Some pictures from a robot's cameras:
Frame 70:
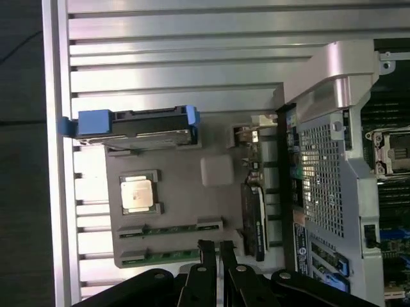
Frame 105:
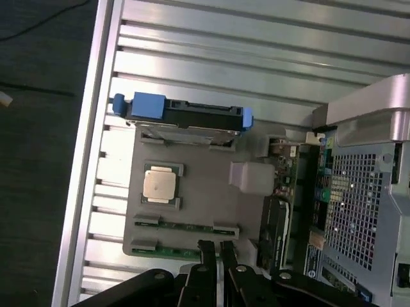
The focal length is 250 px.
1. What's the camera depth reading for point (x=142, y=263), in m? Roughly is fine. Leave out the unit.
0.36
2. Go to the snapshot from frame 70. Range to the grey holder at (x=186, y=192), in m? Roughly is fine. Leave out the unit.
0.36
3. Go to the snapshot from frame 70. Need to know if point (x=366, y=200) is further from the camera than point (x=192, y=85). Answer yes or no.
No.
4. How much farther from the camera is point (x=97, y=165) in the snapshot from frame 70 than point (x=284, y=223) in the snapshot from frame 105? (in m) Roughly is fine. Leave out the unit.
0.08
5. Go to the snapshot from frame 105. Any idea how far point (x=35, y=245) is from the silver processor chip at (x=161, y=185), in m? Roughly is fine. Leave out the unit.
1.18
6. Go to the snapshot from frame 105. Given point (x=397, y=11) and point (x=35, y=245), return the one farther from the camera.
point (x=35, y=245)
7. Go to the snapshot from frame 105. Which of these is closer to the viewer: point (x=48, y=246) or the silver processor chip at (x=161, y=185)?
silver processor chip at (x=161, y=185)
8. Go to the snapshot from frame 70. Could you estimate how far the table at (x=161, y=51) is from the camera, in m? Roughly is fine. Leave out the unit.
0.38
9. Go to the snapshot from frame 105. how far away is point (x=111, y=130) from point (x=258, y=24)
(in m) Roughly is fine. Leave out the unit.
0.27
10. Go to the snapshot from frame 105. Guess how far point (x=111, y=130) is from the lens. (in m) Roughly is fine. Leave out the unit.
0.37
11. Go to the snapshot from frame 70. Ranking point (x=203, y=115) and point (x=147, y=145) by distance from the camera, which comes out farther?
point (x=203, y=115)
